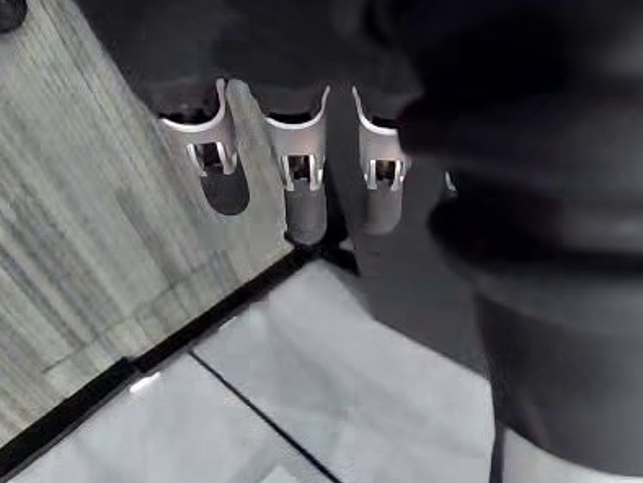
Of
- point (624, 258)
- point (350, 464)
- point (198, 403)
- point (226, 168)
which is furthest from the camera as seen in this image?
point (198, 403)

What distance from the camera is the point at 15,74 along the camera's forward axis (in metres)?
0.581

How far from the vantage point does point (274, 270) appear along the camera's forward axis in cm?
82.4

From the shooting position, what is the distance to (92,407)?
0.689 meters

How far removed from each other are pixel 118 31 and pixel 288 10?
28mm

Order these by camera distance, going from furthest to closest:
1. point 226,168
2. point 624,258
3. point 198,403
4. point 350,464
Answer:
point 198,403 → point 350,464 → point 226,168 → point 624,258

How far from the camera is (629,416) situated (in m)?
0.059

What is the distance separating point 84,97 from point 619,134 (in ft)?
2.200

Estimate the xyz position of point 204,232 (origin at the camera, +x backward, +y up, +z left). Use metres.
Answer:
(-0.781, 0.011, 0.177)

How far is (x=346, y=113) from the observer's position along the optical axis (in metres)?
0.533

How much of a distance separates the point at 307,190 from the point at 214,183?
0.031 meters

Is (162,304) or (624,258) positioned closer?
(624,258)

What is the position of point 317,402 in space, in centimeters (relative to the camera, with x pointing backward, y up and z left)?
(-59.2, -19.9, 0.5)

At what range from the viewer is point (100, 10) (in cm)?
7.4

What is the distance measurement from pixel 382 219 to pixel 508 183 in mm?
117

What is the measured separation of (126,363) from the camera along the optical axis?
740mm

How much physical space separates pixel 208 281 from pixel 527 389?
0.770 metres

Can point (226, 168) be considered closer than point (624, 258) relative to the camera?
No

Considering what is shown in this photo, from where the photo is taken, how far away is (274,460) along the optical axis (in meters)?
0.541

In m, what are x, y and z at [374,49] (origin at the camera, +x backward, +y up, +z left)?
(-0.069, 0.026, -0.007)

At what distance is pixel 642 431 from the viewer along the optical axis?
5.9 centimetres

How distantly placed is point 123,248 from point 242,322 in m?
0.191
